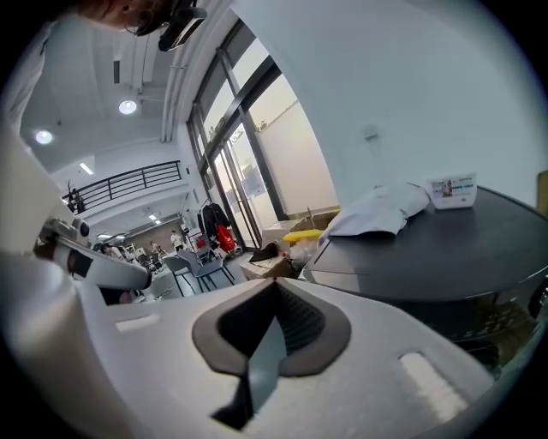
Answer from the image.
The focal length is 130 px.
Distance, the point at x=157, y=237 to the point at x=301, y=118 in centimeters? Round it. Spell it out.
Answer:
six hundred twenty-eight centimetres
Point to a white cloth.
Answer:
x=382, y=210
how far the point at x=175, y=155 from the point at x=308, y=198
(Unit: centimeters) Round it. Spell it out.
Answer:
five hundred eight centimetres
